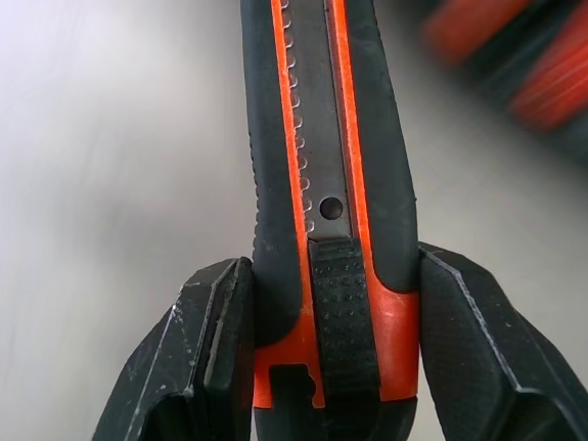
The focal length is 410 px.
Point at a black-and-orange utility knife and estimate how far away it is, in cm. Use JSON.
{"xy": [335, 268], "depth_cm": 8.7}
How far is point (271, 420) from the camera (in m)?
0.088
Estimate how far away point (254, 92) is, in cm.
9.6
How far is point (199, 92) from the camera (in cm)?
13.6
